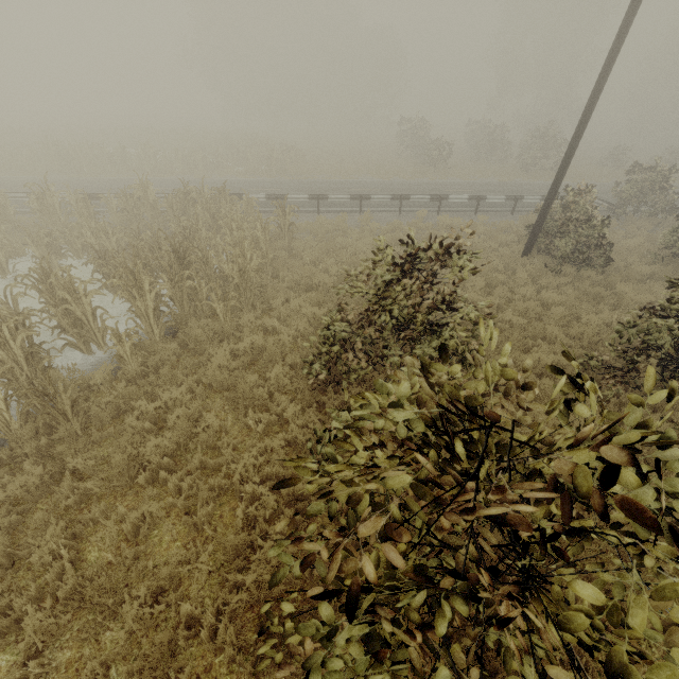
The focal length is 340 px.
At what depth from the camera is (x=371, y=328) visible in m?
5.85

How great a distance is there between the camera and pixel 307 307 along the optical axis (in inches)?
351

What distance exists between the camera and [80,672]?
3.50 m

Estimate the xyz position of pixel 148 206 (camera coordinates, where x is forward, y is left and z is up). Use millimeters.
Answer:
(13391, 7553, 5252)

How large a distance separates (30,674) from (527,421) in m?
5.06

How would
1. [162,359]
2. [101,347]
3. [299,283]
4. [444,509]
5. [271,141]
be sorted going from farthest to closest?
1. [271,141]
2. [299,283]
3. [101,347]
4. [162,359]
5. [444,509]

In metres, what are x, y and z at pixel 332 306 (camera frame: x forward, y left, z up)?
(9.05, 0.18, 0.89)

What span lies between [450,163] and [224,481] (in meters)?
32.7

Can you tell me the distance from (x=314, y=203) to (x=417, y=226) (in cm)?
568

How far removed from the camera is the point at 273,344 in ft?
26.2

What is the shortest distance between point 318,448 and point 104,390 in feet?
15.3

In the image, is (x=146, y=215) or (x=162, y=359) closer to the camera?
(x=162, y=359)

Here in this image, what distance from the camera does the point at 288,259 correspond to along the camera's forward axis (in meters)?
11.4

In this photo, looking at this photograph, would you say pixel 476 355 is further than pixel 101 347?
No

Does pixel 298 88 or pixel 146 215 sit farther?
pixel 298 88

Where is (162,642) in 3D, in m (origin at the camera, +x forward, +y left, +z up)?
(3.63, 1.89, -3.24)

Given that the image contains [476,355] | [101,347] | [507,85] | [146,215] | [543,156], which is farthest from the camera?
[507,85]

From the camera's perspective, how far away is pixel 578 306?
9461 mm

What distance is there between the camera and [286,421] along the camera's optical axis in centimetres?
631

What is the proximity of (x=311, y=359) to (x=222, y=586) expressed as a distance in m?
3.48

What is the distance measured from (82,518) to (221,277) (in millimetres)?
7550
